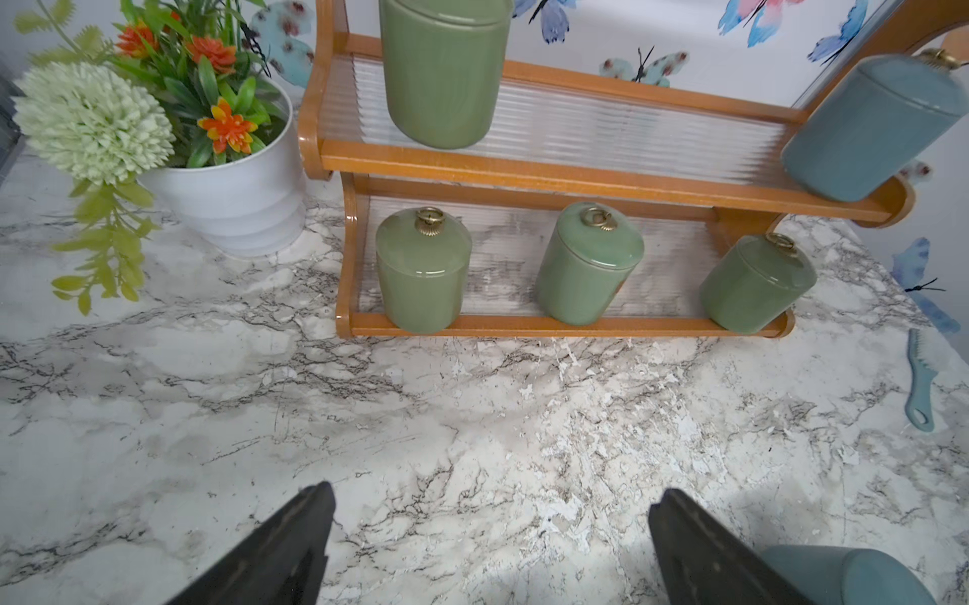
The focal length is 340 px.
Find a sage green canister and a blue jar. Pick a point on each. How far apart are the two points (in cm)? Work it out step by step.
Sage green canister: at (445, 39), depth ≈ 17.6 cm
Blue jar: at (866, 129), depth ≈ 23.6 cm
Difference across the image ≈ 28.5 cm
Depth difference = 23.6 - 17.6 = 6.0 cm
Straight-line distance = sqrt(difference across the image^2 + depth difference^2) = sqrt(28.5^2 + 6.0^2) = 29.1 cm
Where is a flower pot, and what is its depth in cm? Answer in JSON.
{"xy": [237, 202], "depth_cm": 27.0}
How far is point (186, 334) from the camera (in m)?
0.295
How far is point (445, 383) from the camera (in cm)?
31.5
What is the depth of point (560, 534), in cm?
27.4
